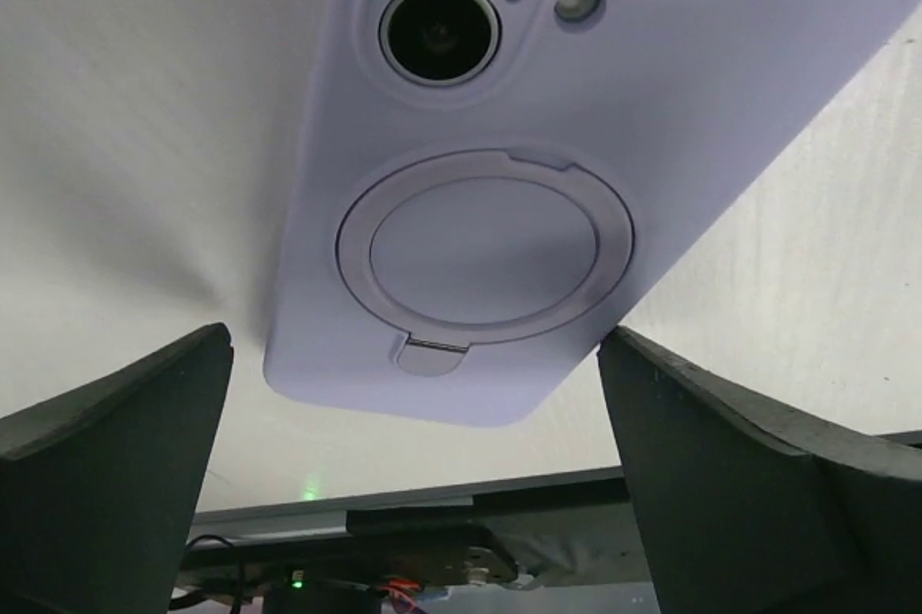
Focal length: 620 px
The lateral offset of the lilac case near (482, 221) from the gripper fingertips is 0.013 meters right.
